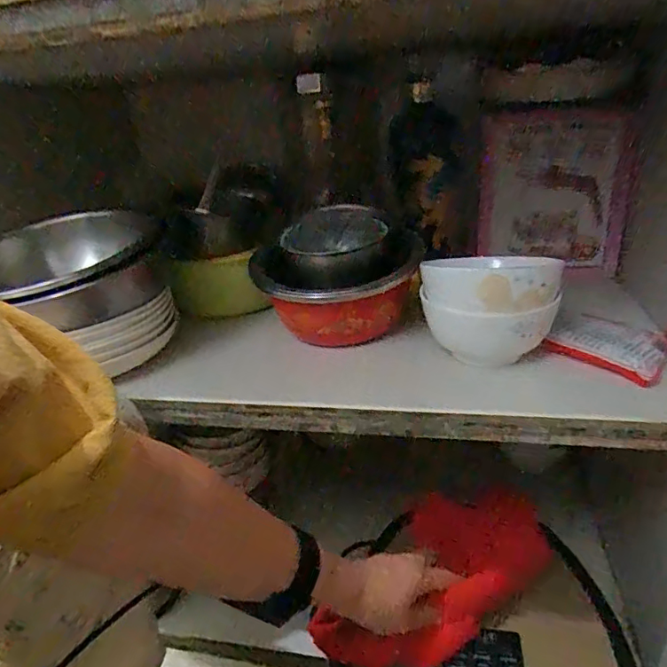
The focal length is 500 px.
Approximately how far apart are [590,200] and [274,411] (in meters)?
0.493

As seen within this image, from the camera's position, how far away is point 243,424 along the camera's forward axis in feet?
1.609

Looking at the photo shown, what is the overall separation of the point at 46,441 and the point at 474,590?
45.0 cm

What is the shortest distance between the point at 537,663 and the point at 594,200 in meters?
0.543

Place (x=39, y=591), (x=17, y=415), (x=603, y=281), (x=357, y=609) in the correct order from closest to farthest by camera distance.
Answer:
(x=17, y=415), (x=39, y=591), (x=357, y=609), (x=603, y=281)

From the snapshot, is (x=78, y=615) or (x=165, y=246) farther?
(x=165, y=246)

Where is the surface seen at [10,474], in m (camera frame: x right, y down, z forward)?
(-0.156, 0.068, 0.244)

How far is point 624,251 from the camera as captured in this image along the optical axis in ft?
2.217

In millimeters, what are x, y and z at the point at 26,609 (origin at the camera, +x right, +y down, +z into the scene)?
(-242, 218, 398)

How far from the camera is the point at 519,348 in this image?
0.467m

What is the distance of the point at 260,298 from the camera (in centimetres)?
66.2

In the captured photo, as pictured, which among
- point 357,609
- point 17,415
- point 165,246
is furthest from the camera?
point 165,246

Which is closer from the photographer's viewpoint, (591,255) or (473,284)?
(473,284)

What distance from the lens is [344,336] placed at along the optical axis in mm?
550

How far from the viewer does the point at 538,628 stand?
51.5 cm

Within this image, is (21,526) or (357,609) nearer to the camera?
(21,526)

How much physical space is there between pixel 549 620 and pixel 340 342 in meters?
0.360

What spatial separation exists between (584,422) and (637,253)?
38.7cm

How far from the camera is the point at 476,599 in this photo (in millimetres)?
520

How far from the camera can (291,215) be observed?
1.985 ft

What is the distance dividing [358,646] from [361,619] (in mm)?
58

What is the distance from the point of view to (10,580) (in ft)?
1.266

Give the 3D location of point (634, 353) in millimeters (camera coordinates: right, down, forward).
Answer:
(287, 19, 481)
